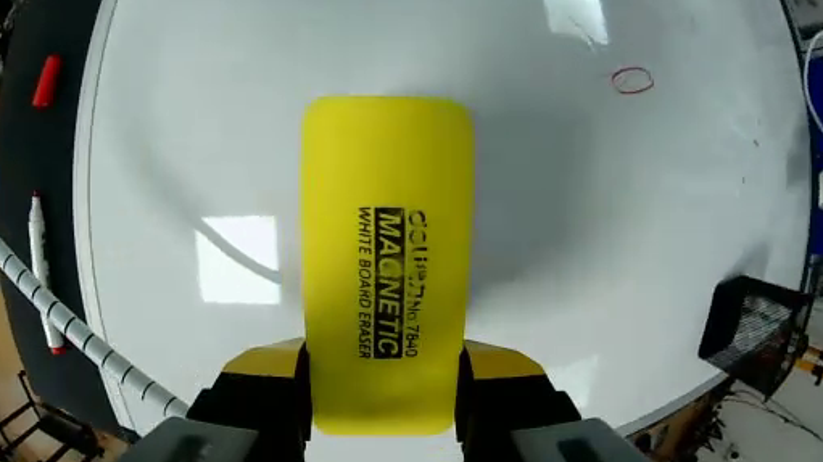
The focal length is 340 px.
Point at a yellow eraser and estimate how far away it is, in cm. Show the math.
Pixel: (387, 169)
Edge pixels: (303, 265), (467, 265)
Span in the image = 467 - 303 = 164 px
True span ~ 4.3 cm
Depth = focal length * true span / span in the image = 340 * 4.3 / 164 = 8.9 cm
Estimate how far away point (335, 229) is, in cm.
8.5
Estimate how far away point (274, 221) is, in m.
0.158
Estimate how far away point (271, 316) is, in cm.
16.0
